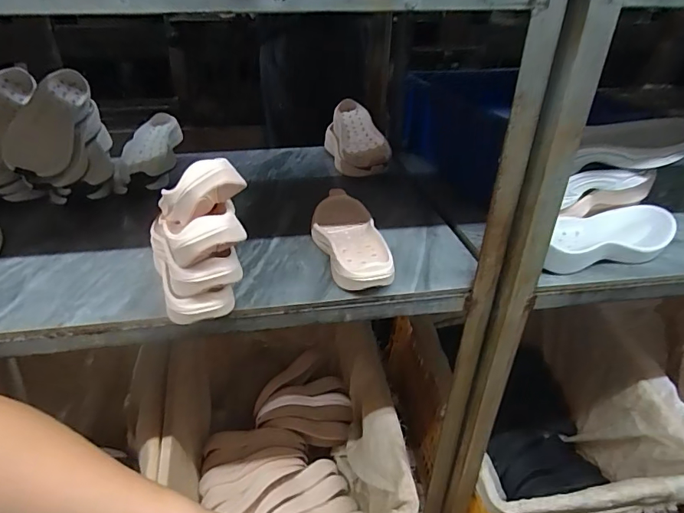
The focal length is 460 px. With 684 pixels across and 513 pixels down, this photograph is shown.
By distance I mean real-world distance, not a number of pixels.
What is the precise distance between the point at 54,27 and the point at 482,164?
7.566ft

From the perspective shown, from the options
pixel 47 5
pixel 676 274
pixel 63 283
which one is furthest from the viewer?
pixel 676 274

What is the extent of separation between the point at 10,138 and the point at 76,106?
0.470 feet

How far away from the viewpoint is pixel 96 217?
0.89 m

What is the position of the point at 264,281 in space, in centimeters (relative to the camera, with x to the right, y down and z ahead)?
(-11.2, 3.6, 66.2)

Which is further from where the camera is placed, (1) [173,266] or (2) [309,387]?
(2) [309,387]

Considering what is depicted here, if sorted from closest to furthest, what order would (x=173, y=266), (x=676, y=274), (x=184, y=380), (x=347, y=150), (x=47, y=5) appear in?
1. (x=47, y=5)
2. (x=173, y=266)
3. (x=676, y=274)
4. (x=347, y=150)
5. (x=184, y=380)

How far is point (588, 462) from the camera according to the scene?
1.24 metres

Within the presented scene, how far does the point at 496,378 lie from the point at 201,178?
0.56 m

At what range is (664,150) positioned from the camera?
725 millimetres

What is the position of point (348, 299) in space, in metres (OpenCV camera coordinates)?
(0.008, 0.060, 0.636)

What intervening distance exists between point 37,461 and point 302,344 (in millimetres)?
1197

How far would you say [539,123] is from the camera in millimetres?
537

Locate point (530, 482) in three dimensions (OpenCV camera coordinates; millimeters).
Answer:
(468, 564, 1155)

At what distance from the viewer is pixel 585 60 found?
0.50m

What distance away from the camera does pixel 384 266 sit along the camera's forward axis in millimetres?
611

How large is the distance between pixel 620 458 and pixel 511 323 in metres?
0.74

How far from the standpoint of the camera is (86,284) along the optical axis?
64.6cm

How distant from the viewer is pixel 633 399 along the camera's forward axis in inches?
42.80

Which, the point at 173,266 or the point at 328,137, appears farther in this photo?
the point at 328,137

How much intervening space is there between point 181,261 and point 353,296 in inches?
9.31

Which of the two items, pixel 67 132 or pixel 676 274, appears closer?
pixel 676 274

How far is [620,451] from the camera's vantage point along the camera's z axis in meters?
1.15
